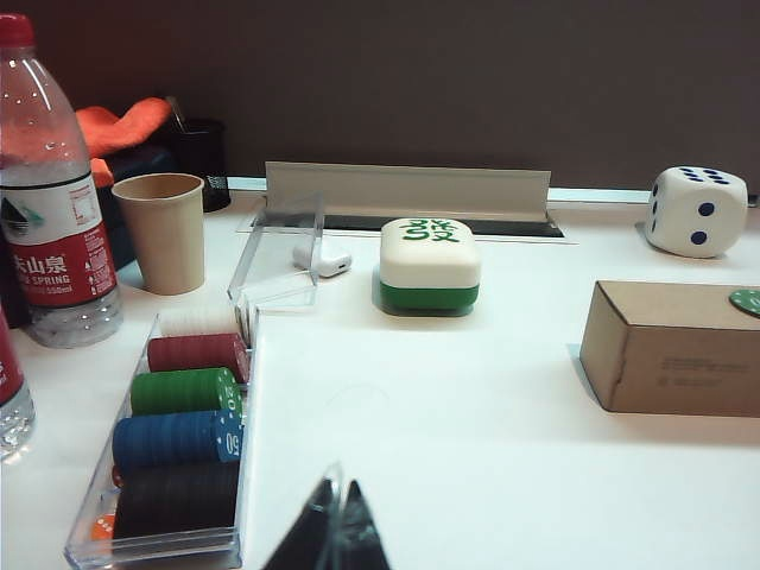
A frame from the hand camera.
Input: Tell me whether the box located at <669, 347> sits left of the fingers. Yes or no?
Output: no
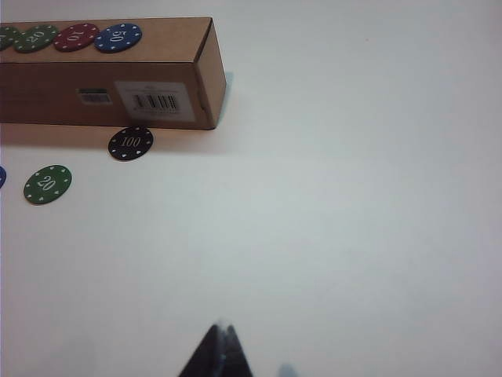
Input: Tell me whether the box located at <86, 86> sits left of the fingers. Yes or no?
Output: yes
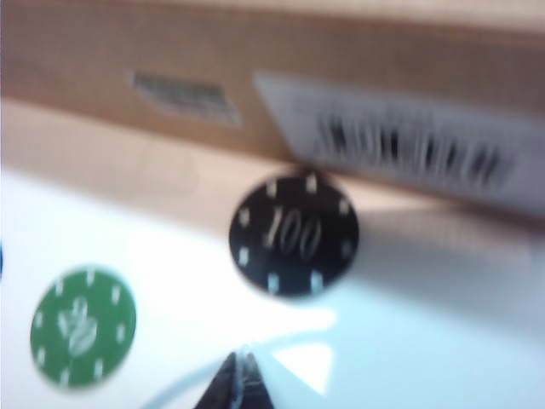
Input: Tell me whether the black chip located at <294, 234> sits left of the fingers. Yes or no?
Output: no
